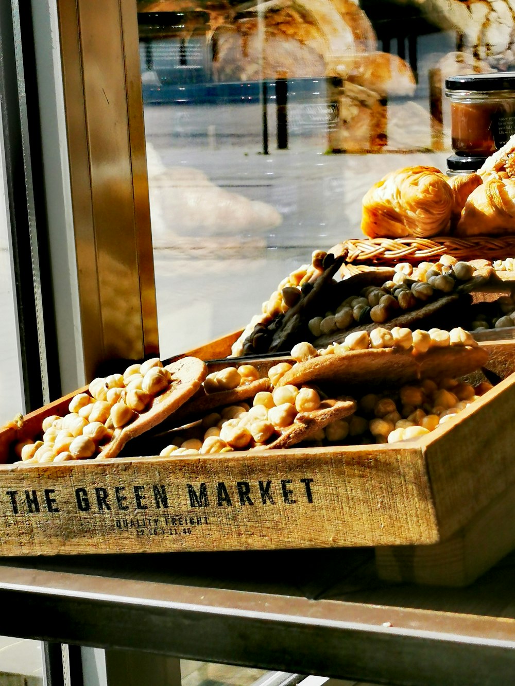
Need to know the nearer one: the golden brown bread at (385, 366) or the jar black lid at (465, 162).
the golden brown bread

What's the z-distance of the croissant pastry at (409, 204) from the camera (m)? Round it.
1.19 metres

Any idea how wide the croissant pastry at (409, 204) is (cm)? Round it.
7 centimetres

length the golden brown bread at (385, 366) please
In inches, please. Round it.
5 inches

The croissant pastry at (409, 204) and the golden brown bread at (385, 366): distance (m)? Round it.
0.41 metres

